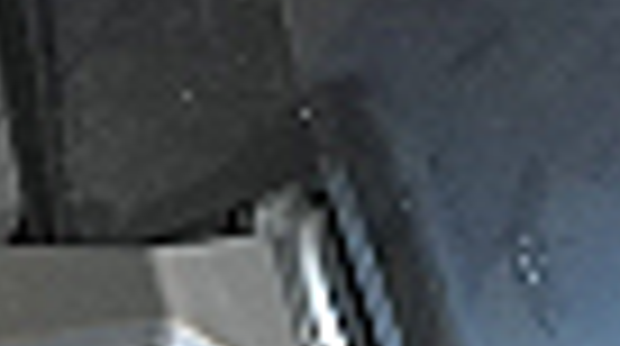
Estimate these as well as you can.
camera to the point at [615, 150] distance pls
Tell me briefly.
Around 379 millimeters.
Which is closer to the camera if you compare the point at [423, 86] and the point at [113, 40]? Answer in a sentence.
The point at [423, 86] sits closer.
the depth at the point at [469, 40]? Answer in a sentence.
The depth is 415 millimeters.
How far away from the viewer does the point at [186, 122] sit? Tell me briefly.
Looks like 480 millimeters.
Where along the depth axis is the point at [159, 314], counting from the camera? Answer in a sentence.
That's 245 millimeters.
